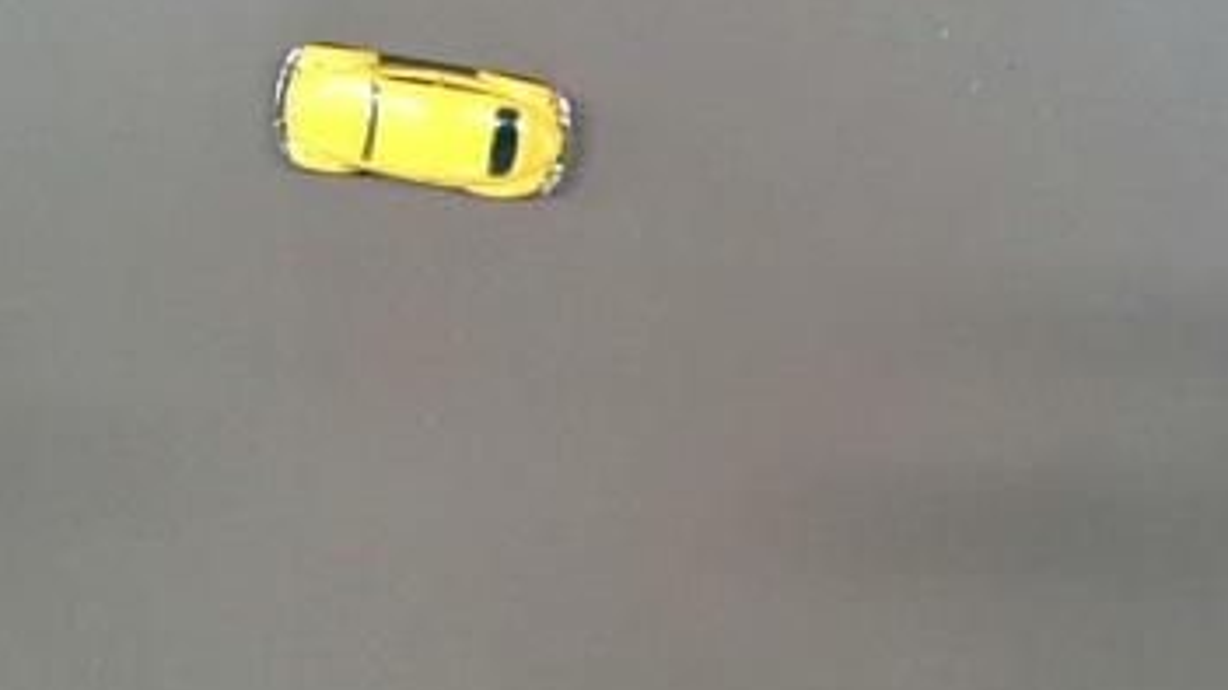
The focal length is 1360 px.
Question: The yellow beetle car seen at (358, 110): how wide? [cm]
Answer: Around 4.5cm.

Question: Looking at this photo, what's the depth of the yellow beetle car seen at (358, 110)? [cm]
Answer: Around 50.0cm.

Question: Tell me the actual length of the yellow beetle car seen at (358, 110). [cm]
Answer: Around 11.0cm.

